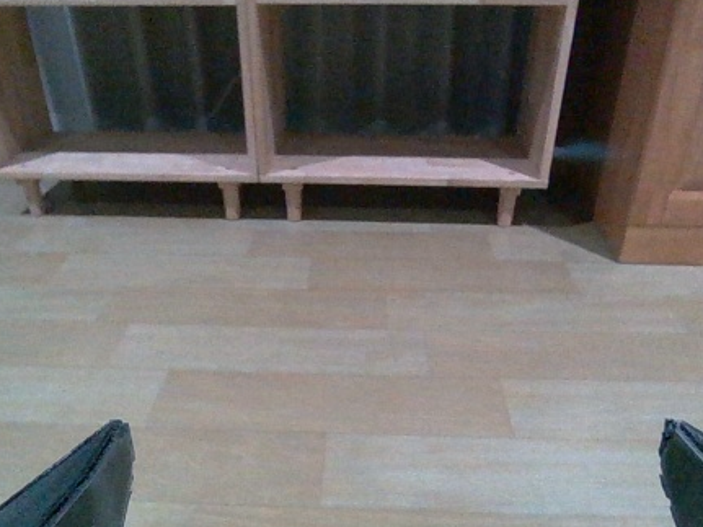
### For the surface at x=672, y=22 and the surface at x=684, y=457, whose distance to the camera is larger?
the surface at x=672, y=22

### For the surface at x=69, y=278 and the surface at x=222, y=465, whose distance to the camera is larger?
the surface at x=69, y=278

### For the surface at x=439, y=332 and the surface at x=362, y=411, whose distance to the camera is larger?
the surface at x=439, y=332

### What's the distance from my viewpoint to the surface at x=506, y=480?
about 30.2 inches

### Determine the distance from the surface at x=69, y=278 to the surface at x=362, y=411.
about 24.6 inches

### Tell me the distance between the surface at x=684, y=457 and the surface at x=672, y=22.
about 44.6 inches

